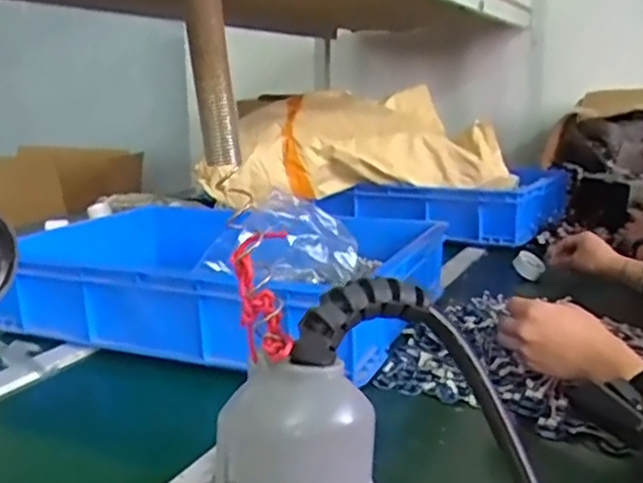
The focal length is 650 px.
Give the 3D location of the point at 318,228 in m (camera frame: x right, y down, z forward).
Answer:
(-0.004, -0.017, 0.857)

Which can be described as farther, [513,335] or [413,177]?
[413,177]

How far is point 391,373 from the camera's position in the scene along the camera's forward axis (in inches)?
30.45

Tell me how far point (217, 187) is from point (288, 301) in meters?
0.733

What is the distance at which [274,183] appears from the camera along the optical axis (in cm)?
139.0

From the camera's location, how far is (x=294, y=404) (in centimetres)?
13.9

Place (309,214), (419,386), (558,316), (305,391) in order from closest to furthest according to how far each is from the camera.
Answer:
(305,391) < (558,316) < (419,386) < (309,214)

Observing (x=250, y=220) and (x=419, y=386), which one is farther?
(x=250, y=220)

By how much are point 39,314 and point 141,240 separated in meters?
0.345

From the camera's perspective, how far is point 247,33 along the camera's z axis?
2147mm

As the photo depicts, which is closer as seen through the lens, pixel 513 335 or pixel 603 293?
pixel 513 335

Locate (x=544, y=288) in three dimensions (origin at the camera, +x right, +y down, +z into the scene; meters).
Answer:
(0.405, 0.086, 1.183)

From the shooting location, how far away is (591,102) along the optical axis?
6.763 feet

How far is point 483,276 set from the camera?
120.2 cm

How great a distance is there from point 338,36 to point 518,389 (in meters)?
1.639

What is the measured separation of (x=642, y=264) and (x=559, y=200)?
0.555m

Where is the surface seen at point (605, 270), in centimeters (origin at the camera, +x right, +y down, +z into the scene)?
(48.2, 5.0, 110.2)

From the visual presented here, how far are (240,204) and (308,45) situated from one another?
2.926 feet

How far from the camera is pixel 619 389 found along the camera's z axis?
591mm

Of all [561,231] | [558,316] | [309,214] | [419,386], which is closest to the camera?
[558,316]

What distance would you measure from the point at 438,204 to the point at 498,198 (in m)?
0.139

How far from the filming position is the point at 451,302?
3.337ft

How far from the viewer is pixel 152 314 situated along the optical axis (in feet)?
2.671
